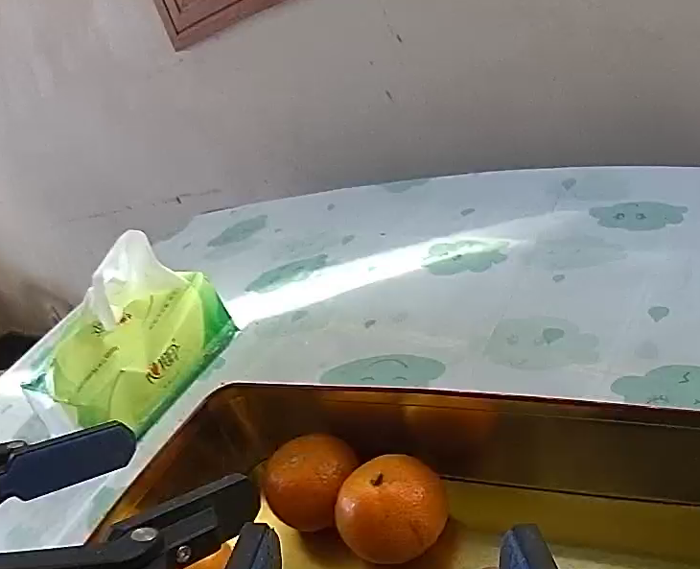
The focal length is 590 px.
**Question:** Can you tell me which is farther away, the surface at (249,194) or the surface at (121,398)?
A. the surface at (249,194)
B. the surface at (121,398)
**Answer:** A. the surface at (249,194)

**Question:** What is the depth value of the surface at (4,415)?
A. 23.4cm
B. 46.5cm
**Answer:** B. 46.5cm

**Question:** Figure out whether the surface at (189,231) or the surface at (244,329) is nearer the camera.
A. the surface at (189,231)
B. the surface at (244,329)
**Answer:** B. the surface at (244,329)

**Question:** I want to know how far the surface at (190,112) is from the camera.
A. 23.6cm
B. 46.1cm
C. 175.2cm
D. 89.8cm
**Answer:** D. 89.8cm

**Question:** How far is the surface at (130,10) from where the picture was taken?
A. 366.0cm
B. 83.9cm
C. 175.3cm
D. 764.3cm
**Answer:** B. 83.9cm

